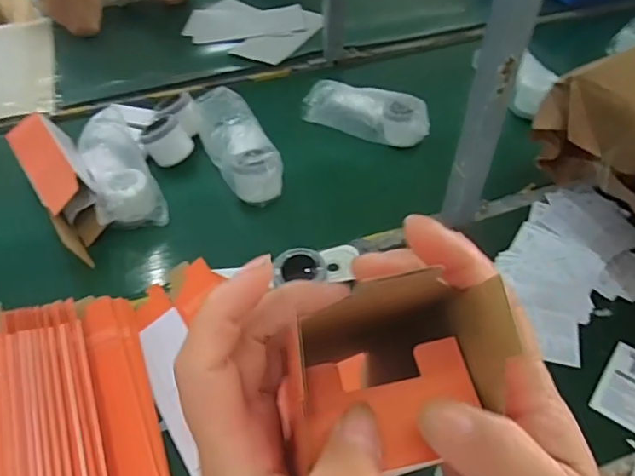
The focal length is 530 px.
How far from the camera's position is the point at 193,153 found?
2.478 ft

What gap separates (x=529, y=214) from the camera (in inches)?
26.22

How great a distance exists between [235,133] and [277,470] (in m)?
0.58

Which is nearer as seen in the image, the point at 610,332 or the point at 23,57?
the point at 610,332

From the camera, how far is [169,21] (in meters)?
1.01

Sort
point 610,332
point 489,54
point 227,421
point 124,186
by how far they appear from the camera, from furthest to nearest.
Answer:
point 124,186, point 610,332, point 489,54, point 227,421

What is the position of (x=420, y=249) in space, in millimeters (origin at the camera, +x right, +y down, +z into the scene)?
(35, 4, 183)

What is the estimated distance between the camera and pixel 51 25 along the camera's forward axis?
1001 millimetres

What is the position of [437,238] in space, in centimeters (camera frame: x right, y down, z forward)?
(4.1, 0.0, 18.0)

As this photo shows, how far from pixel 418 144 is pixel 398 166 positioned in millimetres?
43

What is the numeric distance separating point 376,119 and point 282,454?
0.66 meters

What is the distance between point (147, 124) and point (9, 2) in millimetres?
1357

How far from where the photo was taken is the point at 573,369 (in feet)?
1.75

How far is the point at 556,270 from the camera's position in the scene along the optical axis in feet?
1.97

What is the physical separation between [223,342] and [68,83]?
2.813 ft

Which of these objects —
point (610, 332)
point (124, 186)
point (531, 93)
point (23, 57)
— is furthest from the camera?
point (23, 57)

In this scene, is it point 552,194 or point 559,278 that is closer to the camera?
point 559,278

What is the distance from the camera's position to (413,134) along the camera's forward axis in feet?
2.45

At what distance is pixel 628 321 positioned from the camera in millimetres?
576

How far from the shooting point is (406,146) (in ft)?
2.54

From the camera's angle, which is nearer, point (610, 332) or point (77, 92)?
point (610, 332)

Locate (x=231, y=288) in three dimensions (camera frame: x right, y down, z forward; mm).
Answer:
(-29, 17, 179)

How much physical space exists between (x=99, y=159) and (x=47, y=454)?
39.0cm
